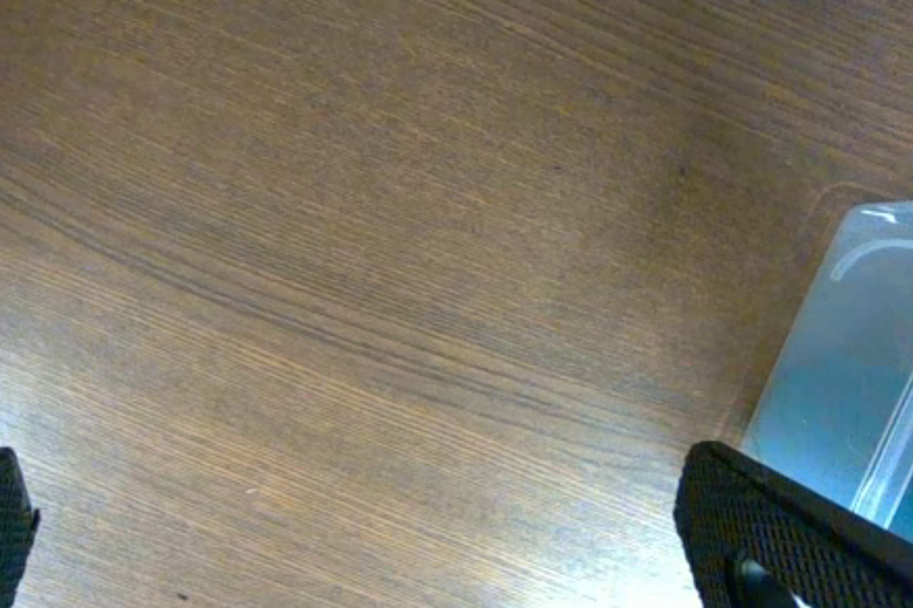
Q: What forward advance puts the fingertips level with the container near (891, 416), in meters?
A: 0.093
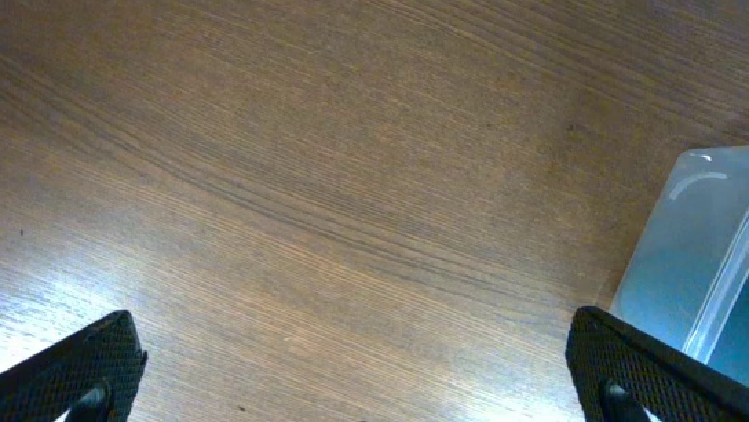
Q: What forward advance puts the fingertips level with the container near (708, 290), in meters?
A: 0.093
